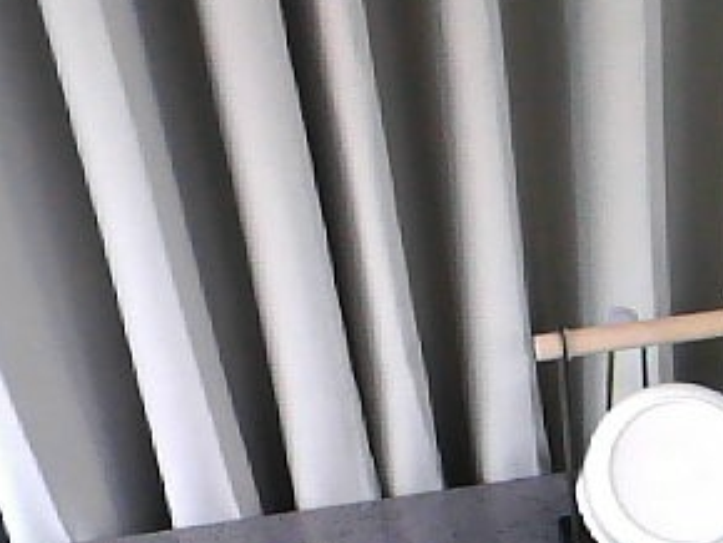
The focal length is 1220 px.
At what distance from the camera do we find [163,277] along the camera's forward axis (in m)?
0.738

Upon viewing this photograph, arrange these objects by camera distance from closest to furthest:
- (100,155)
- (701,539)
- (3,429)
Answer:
(701,539), (100,155), (3,429)

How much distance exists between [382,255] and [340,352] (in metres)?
0.078

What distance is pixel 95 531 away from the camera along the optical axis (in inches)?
32.66

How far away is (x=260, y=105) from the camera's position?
692 millimetres

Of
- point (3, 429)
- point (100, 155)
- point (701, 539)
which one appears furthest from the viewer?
point (3, 429)

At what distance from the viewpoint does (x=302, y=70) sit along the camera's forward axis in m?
0.700

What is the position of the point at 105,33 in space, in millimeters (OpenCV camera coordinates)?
(-135, -126, 670)

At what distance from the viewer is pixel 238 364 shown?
800 millimetres

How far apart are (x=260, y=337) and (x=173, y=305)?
3.15 inches

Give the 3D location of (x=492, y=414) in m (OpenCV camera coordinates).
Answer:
(0.086, 0.095, 0.801)

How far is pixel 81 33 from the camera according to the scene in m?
0.674

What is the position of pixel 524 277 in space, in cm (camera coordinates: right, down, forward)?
(10.2, 0.4, 75.9)

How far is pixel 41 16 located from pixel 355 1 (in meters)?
0.187

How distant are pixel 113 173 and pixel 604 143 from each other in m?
0.283

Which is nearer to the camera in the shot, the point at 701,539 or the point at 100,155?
the point at 701,539

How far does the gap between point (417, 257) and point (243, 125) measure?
0.141m

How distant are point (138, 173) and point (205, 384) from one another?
146mm

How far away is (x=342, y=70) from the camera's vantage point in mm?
681

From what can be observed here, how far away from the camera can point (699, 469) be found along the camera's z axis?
56.5 centimetres

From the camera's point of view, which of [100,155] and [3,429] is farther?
[3,429]

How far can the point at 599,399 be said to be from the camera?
2.500 ft
